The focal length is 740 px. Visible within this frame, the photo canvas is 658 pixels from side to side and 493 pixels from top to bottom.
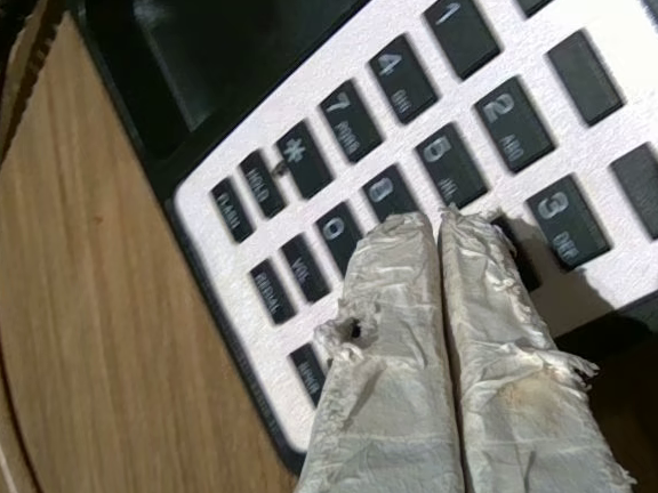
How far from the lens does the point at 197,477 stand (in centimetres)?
23.8

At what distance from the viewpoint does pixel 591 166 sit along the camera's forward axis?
0.125m

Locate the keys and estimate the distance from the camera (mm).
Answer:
(454,167), 139 mm

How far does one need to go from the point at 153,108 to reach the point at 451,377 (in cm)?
13.4

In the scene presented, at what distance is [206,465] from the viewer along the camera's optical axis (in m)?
0.235

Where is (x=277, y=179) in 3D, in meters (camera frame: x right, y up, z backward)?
(-0.012, 0.015, -0.167)

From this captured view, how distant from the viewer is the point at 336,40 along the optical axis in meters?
0.151

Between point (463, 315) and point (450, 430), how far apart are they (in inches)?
0.78

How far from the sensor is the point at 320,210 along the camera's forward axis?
161mm

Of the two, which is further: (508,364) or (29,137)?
(29,137)

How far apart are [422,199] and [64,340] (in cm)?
17.1

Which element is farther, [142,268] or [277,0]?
[142,268]

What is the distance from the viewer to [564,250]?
128mm

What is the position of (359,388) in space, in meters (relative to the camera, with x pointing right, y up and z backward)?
(0.004, -0.017, -0.086)

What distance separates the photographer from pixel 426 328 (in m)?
0.094

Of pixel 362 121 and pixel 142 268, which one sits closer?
pixel 362 121

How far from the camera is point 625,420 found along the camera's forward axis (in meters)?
0.168

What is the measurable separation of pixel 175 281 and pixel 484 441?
0.551 ft
